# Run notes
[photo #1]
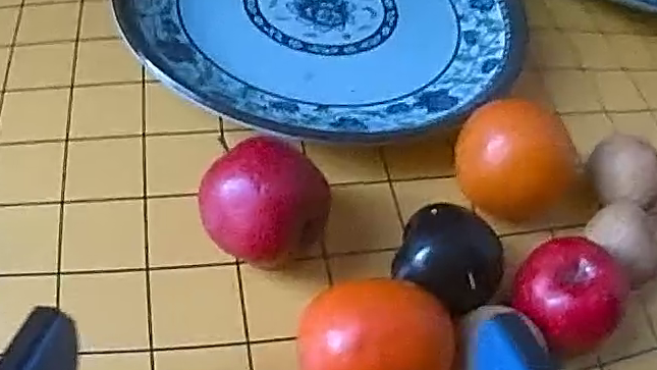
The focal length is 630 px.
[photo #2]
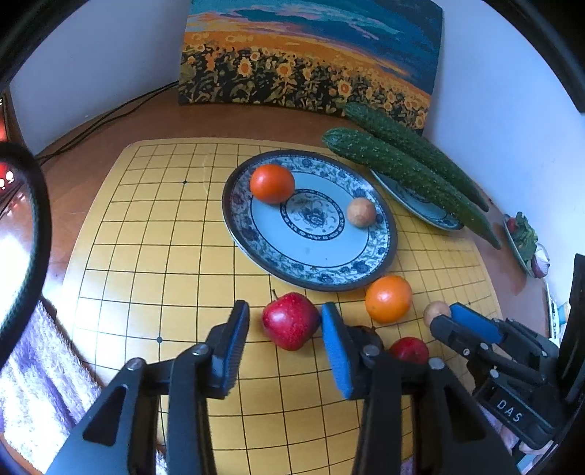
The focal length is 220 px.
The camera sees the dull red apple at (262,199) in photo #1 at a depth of 14.3 centimeters.
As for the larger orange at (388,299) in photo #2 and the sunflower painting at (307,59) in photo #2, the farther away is the sunflower painting.
